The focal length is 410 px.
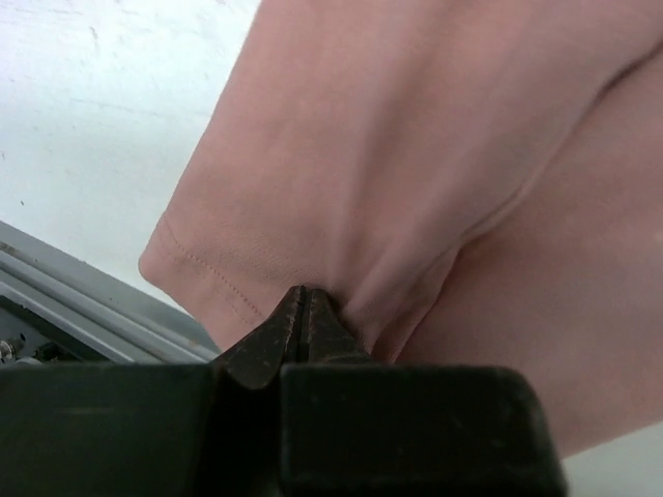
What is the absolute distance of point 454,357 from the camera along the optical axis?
0.125 meters

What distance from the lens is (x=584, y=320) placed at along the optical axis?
0.106 meters

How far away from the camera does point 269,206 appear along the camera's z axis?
0.473 ft

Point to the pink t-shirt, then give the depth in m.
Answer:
(414, 155), 0.117 m

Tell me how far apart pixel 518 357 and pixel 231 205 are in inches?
4.24

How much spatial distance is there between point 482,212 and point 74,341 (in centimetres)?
26.0

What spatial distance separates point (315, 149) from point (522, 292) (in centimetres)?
7.6

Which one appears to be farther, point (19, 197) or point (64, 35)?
point (19, 197)

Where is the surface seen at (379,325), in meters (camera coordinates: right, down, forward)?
(0.018, 0.023, 0.129)

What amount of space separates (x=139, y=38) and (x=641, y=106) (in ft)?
0.545

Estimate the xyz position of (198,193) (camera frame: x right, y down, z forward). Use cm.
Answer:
(-4.8, -2.3, 15.7)

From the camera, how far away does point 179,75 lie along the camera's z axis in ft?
0.501

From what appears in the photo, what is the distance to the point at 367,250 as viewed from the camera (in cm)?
12.9

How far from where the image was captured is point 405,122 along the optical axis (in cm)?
11.5

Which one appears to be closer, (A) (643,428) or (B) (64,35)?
(A) (643,428)

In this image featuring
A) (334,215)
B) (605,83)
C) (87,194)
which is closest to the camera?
(605,83)

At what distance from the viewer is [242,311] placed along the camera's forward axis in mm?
154

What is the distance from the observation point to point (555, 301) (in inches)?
4.26
